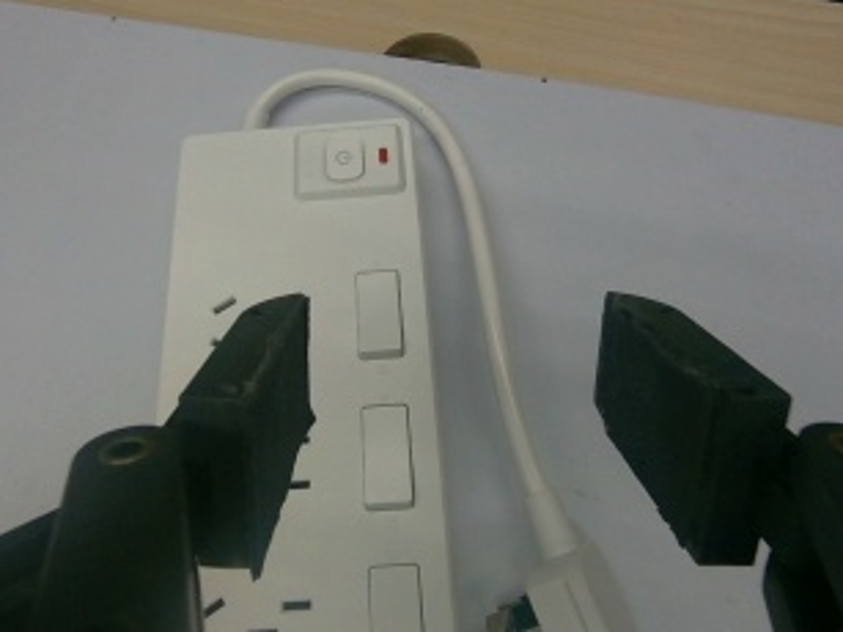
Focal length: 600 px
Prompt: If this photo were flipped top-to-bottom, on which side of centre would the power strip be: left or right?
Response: left

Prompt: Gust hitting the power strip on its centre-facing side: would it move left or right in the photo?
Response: left

